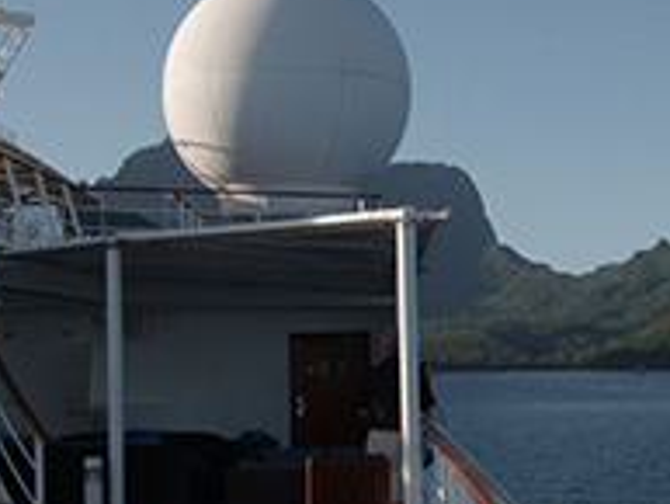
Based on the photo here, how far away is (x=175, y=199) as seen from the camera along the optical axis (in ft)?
43.0

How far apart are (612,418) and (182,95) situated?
2360 inches

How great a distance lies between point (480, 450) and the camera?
5293 centimetres

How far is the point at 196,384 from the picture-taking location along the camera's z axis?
13.2 meters

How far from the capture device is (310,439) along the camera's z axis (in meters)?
13.1

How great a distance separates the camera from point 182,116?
45.9ft

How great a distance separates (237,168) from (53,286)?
8.10 feet

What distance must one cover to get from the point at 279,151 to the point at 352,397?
7.76 ft

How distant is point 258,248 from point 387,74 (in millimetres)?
5184

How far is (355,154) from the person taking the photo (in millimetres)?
13656

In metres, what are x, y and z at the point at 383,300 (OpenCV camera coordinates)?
(0.43, 0.42, 12.46)

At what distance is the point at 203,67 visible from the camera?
13.7 meters

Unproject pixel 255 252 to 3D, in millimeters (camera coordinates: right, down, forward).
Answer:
(-464, 3, 9038)

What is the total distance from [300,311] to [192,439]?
177cm

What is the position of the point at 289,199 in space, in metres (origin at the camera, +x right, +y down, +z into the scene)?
(-0.38, -0.47, 13.39)

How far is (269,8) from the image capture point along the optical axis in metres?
13.6

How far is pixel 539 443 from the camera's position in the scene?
55.5 meters

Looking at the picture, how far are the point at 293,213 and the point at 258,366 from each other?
4.64 feet
